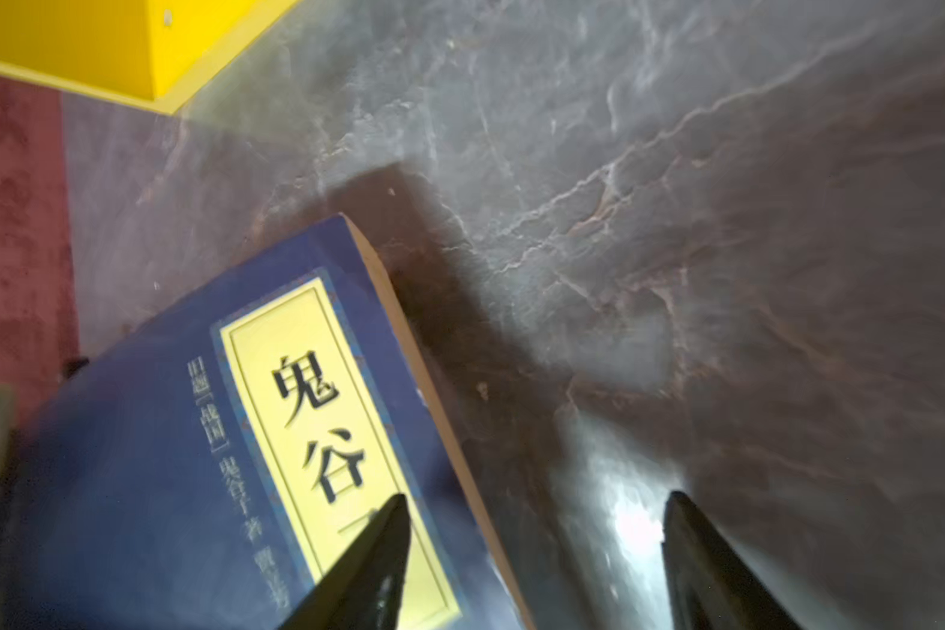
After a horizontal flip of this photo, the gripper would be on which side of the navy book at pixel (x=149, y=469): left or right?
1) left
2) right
1) left
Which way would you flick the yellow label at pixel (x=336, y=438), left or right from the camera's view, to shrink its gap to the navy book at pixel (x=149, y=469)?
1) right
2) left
2) left
